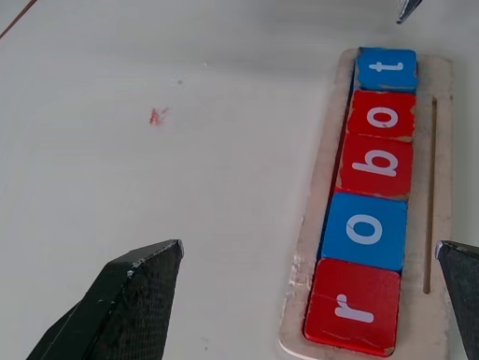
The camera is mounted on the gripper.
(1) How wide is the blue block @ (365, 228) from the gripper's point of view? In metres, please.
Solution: Just about 0.030 metres.
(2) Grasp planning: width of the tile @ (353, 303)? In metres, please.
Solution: Something like 0.030 metres.
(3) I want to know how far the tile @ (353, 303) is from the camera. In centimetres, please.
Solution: I'd estimate 12.9 centimetres.
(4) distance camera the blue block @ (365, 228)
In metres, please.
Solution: Close to 0.143 metres.
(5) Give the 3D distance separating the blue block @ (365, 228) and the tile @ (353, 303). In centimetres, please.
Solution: Somewhere around 3.0 centimetres.
